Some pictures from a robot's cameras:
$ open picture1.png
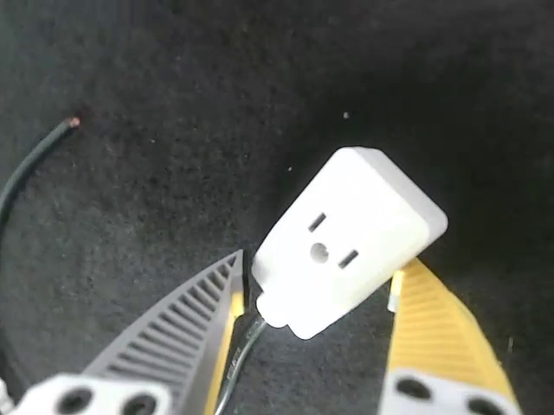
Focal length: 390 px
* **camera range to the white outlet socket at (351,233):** 0.101 metres
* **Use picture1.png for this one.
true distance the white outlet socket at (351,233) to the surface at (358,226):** 0.003 metres
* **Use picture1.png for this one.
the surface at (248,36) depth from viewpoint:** 0.112 metres
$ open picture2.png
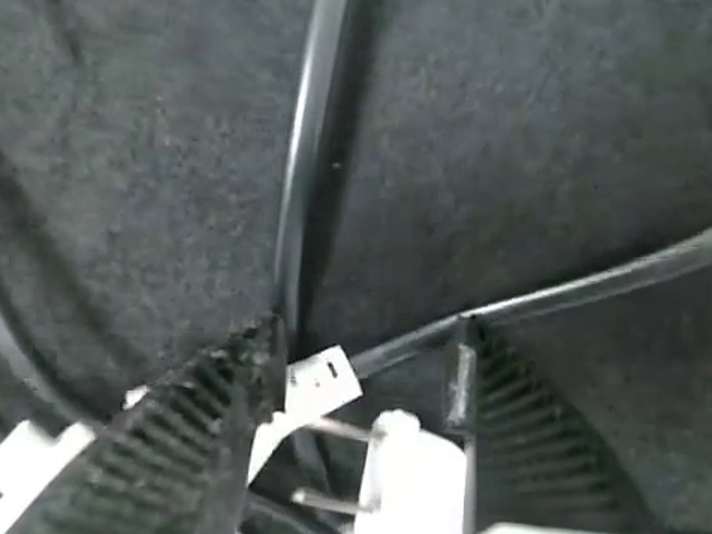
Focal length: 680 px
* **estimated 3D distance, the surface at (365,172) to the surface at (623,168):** 0.040 metres
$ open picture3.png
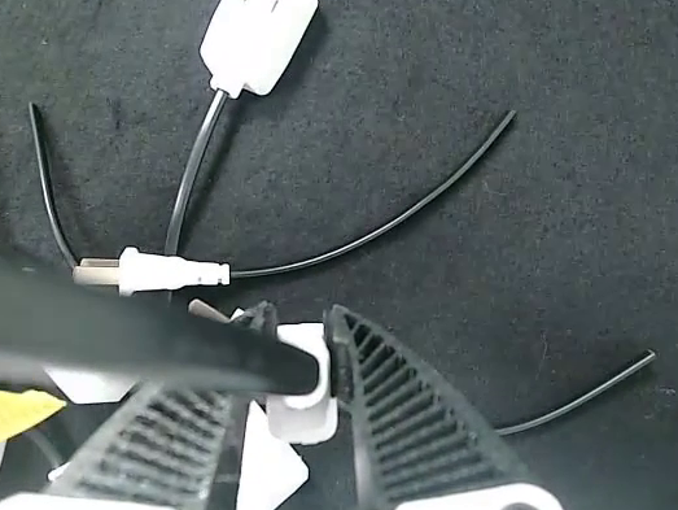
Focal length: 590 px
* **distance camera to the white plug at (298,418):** 0.118 metres
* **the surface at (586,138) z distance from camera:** 0.227 metres
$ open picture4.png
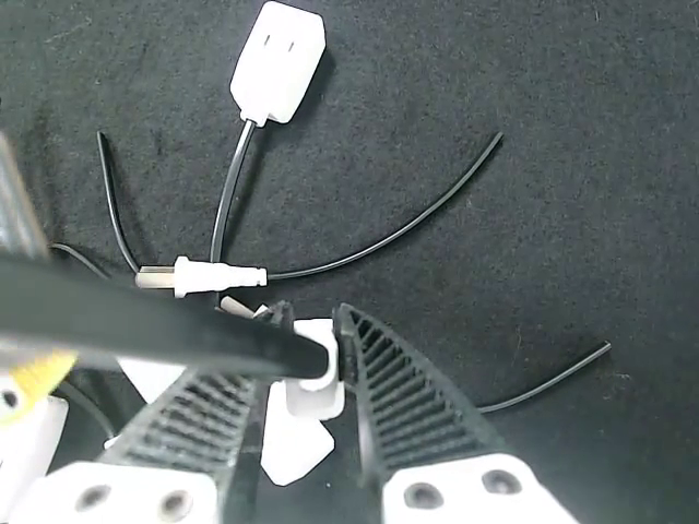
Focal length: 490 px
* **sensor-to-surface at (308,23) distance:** 0.224 metres
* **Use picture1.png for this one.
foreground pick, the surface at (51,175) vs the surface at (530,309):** the surface at (530,309)
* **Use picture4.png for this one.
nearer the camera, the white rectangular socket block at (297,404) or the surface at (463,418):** the surface at (463,418)
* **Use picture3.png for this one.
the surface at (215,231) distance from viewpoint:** 0.228 metres
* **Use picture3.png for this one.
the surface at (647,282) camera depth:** 0.215 metres
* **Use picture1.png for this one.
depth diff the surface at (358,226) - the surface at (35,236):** -0.055 metres
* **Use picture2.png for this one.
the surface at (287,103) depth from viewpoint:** 0.105 metres
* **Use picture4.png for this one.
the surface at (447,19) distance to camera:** 0.246 metres
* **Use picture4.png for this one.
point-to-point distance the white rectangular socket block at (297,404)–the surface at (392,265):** 0.112 metres
